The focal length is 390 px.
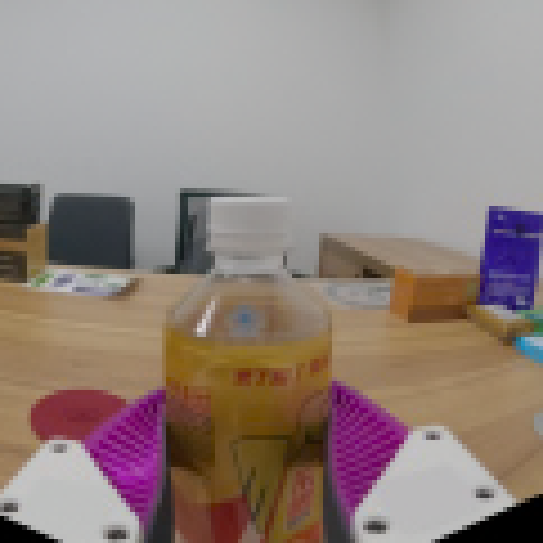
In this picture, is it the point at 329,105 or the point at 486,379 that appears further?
the point at 329,105

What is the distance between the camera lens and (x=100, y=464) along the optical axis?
86 millimetres

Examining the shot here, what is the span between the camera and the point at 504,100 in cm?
103.2

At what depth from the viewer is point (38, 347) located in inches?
14.68

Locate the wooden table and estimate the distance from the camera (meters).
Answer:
(419, 379), 0.405 meters

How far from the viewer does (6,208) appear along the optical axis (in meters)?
0.558

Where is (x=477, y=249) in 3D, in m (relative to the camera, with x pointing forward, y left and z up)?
(1.237, -0.724, 0.061)

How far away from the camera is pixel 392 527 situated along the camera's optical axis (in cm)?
6.4

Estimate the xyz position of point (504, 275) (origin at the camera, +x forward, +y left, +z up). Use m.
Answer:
(0.623, -0.425, -0.020)

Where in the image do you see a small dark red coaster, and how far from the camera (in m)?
(74, 415), 0.273 m

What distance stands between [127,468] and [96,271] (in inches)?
27.22

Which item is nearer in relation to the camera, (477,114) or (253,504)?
(253,504)

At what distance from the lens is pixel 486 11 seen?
100.4cm

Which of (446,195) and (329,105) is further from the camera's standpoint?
(329,105)

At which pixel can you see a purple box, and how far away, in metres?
[513, 258], 0.612 metres

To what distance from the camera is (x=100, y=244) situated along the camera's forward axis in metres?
1.491

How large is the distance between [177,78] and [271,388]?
5.959ft

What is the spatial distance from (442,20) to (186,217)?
1.359 meters

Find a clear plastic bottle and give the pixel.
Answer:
(249, 401)

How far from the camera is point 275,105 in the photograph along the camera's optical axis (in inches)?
68.78

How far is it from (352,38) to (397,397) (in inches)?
76.35
